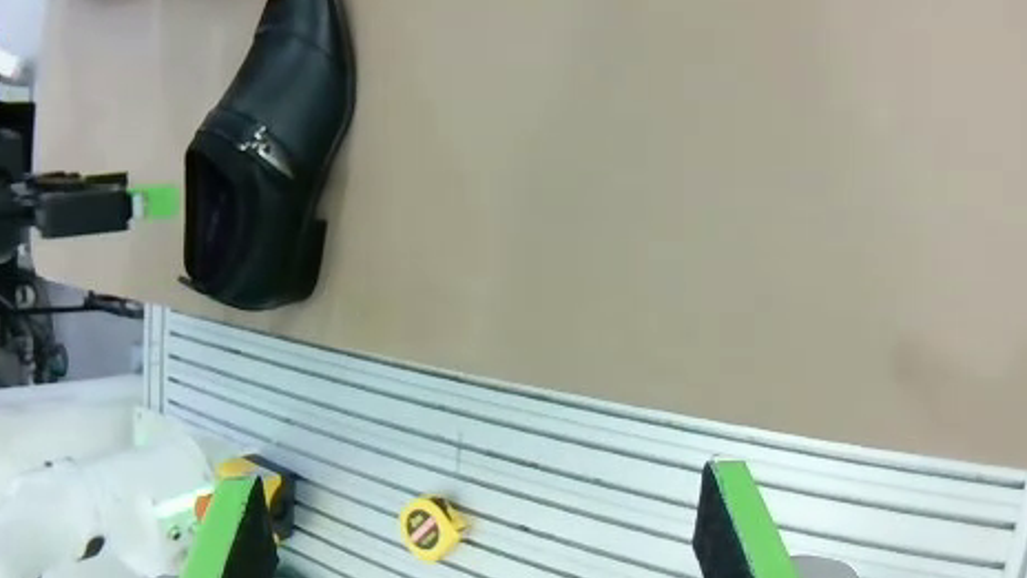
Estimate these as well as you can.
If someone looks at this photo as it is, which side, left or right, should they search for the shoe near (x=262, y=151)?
left

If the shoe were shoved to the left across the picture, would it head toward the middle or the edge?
the edge

